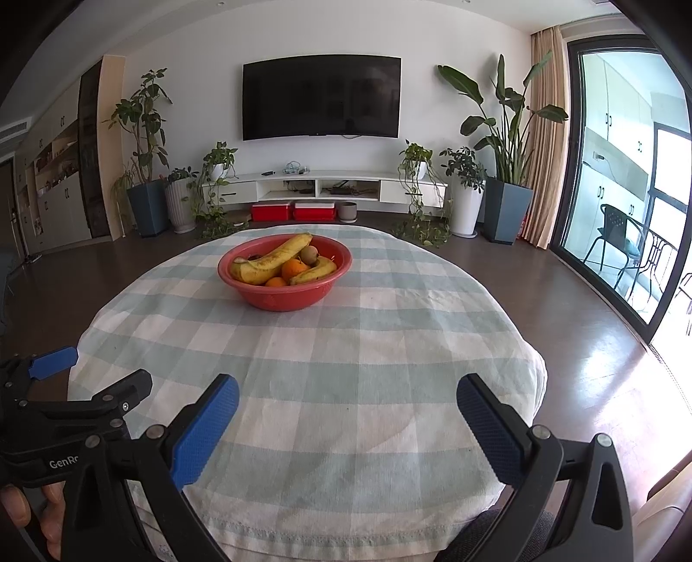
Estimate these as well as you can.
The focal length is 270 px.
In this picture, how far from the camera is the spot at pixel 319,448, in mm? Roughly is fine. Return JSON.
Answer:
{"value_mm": 197}
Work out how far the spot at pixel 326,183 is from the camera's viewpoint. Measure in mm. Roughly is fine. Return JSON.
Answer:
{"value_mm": 2114}
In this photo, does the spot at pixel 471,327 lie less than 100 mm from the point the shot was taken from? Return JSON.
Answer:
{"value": false}
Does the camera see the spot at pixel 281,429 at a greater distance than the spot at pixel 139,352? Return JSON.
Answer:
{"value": false}
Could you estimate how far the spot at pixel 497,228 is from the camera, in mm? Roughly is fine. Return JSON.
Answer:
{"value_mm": 1940}
